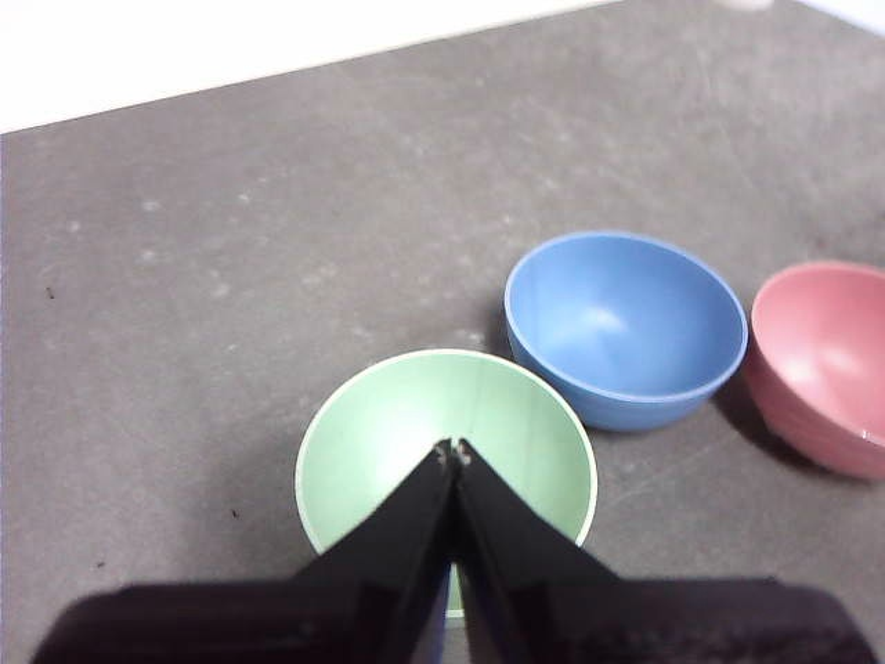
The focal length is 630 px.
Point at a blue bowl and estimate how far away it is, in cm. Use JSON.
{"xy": [625, 329], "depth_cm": 45.9}
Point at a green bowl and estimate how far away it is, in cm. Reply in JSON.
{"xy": [401, 422], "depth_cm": 37.7}
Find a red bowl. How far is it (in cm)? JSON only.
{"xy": [826, 363], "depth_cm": 45.5}
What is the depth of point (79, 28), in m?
0.618
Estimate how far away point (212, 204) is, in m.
0.571
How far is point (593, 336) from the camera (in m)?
0.460
